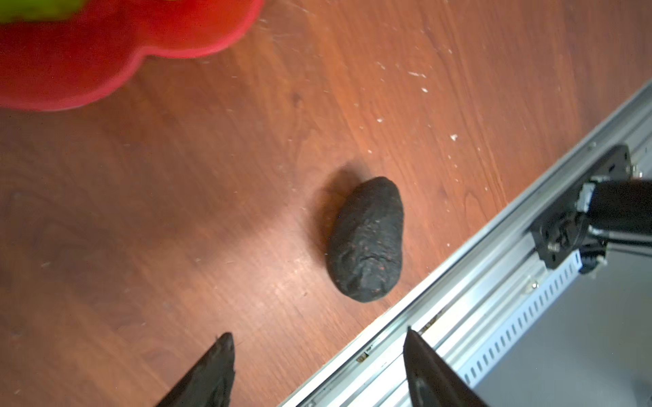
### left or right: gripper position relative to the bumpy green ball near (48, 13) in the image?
Right

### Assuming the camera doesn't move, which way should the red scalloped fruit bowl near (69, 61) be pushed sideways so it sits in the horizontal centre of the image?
Right

